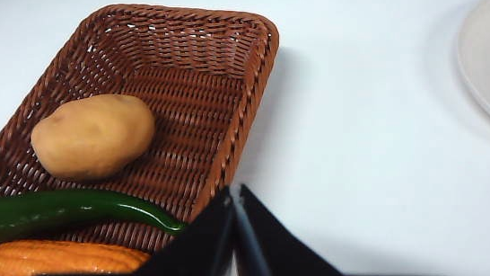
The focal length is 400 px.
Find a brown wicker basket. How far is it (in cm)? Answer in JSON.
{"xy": [210, 74], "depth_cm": 39.6}
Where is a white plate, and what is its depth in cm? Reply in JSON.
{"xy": [489, 55], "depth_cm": 36.5}
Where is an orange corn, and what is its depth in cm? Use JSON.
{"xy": [58, 260], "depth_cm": 25.0}
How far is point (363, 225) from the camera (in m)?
0.298
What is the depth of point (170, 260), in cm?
8.3
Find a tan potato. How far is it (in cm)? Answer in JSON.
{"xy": [93, 136], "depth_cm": 29.7}
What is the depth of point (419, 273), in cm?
27.2
